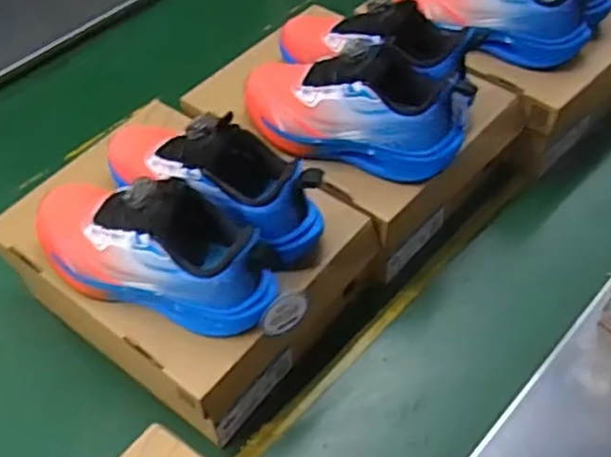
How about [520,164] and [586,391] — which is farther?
[520,164]

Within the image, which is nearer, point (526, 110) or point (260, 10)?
point (526, 110)

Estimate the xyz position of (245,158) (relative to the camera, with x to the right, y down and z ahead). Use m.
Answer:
(-0.055, -0.064, 0.633)

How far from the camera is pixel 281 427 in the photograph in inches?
25.91

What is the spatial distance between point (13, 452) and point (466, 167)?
554mm

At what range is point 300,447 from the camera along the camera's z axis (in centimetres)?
64.7

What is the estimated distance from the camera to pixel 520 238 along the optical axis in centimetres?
78.7

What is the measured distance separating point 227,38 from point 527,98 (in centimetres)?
54.5

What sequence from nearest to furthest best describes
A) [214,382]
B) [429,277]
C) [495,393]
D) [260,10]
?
[214,382]
[495,393]
[429,277]
[260,10]

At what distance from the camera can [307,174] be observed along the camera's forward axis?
56.6cm

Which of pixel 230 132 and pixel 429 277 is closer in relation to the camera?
pixel 230 132

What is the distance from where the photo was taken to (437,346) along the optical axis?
27.45 inches

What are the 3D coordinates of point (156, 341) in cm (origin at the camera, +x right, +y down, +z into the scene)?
(-12.8, 9.7, 58.8)

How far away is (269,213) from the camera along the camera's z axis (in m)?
0.576

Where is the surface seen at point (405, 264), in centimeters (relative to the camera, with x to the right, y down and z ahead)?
(11.1, 4.0, 76.5)

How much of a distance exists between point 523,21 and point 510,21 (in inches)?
0.57

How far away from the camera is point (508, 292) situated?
28.68 inches

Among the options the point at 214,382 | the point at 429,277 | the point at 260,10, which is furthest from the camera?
the point at 260,10

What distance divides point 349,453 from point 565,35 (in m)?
0.510

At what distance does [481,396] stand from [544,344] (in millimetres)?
84

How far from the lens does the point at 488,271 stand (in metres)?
0.756

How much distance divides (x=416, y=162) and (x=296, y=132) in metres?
0.124

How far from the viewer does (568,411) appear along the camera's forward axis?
2.176ft
